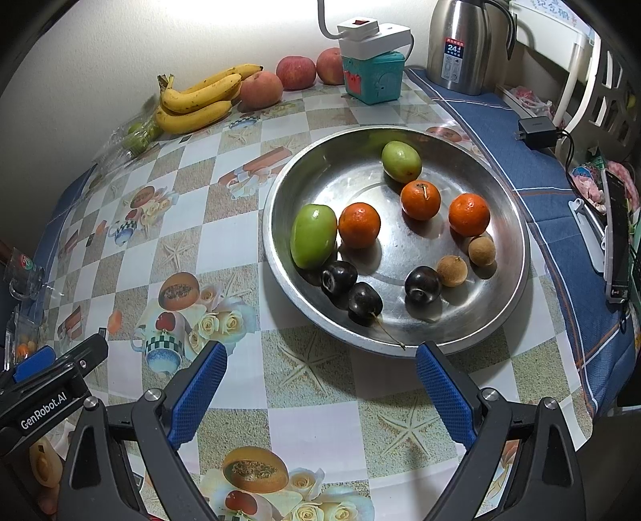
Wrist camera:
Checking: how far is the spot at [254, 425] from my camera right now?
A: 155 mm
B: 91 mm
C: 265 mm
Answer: A
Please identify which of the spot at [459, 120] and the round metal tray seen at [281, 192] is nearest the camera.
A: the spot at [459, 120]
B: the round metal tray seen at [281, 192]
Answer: B
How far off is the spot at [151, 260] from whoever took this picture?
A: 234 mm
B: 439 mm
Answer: A
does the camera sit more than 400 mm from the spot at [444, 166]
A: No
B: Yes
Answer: A
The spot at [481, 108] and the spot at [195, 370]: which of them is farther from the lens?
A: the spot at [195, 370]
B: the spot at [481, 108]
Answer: B
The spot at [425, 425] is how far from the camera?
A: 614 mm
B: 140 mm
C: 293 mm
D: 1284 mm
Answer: B
